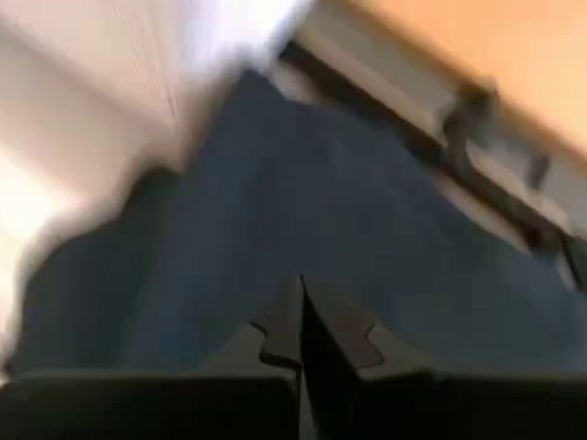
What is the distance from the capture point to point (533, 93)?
40.4cm

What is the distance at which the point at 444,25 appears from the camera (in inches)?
15.55

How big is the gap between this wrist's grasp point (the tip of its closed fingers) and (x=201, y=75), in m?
0.267

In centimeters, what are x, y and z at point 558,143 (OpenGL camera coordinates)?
(25.2, 7.3, -39.9)

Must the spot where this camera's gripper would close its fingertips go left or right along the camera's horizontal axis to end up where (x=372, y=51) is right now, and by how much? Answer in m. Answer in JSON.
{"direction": "right", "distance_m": 0.072}

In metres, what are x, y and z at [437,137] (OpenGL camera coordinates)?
(0.123, 0.071, -0.354)

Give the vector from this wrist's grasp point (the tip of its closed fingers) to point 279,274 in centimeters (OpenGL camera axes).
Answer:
(-1.0, -1.6, -14.8)

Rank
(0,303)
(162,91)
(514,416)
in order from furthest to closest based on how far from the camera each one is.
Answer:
(162,91) > (0,303) > (514,416)

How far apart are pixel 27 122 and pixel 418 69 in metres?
0.336

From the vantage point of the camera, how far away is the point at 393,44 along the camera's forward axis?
38.4 cm

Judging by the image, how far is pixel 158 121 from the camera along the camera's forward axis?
0.299 meters

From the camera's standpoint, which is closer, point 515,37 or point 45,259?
point 45,259

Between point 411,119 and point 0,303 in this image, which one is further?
point 411,119

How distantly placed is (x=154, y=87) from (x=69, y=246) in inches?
5.74

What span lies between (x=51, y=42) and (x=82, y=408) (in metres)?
0.355

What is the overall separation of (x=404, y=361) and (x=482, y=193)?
32.8 centimetres

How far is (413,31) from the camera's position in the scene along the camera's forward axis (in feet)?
1.275

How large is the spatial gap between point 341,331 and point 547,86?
17.30 inches

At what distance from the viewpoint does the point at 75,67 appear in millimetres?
295

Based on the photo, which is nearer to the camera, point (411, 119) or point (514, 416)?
point (514, 416)

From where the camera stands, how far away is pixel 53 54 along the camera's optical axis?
0.295 m

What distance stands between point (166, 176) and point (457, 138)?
0.803 feet

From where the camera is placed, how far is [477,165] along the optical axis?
355 millimetres

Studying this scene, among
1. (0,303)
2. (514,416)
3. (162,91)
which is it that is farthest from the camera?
(162,91)

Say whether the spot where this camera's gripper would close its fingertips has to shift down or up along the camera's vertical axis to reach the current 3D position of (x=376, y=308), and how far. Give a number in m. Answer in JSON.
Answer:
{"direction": "down", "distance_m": 0.039}

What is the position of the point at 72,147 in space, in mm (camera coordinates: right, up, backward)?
(-160, 53, -272)

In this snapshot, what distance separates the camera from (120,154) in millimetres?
279
